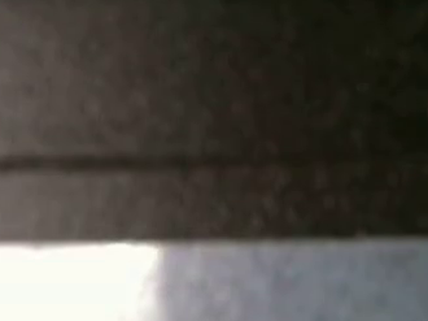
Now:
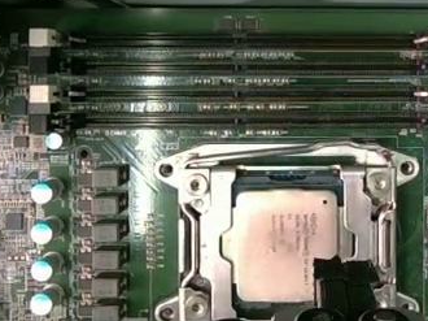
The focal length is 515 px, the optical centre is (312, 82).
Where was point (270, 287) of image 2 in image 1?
out of view
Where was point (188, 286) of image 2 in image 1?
out of view
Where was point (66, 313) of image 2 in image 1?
out of view
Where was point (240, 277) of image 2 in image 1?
out of view
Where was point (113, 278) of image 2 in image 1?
out of view
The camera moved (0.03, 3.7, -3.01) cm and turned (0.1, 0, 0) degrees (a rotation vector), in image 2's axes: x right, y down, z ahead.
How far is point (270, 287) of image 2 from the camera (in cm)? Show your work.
Same point in image 1: out of view, so can't triangulate
Depth by eye ≈ 19.3 cm
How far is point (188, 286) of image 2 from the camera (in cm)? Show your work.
Same point in image 1: out of view, so can't triangulate
Depth by eye ≈ 19.4 cm
